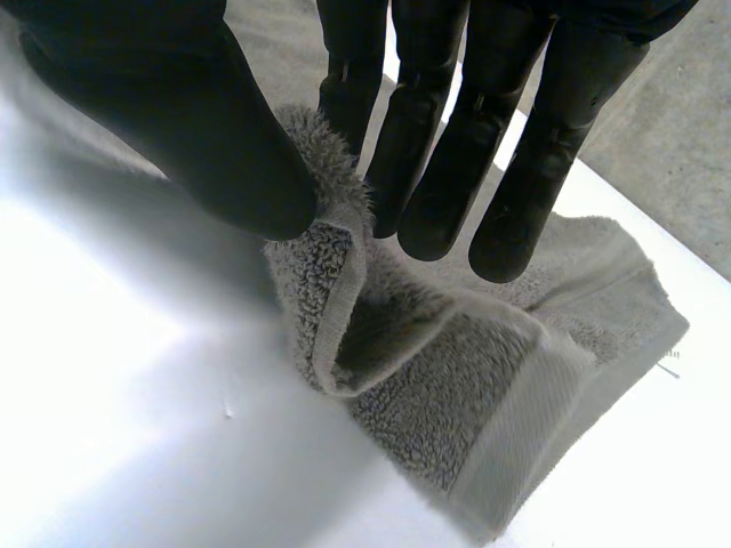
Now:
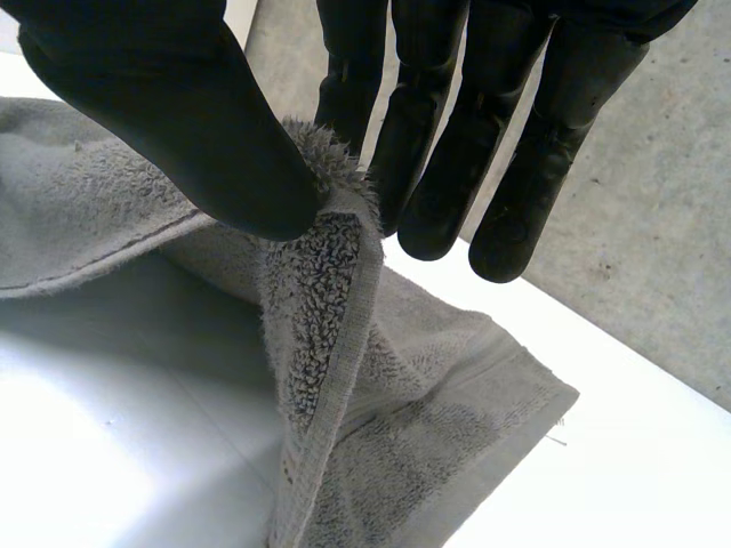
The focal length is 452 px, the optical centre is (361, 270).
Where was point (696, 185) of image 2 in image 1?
out of view
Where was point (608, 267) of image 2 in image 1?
out of view
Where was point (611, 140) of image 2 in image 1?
out of view
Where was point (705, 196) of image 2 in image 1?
out of view
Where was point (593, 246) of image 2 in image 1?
out of view
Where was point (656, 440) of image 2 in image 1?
out of view
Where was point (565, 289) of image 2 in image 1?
[697, 233]
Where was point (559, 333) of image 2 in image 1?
[680, 278]
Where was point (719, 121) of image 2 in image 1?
out of view
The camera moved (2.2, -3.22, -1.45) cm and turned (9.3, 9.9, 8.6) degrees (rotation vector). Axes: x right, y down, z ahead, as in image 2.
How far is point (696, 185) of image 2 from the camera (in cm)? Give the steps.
In image 1: out of view, so can't triangulate
Depth ≈ 53.8 cm
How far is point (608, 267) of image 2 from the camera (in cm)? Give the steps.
In image 1: out of view, so can't triangulate
Depth ≈ 60.7 cm
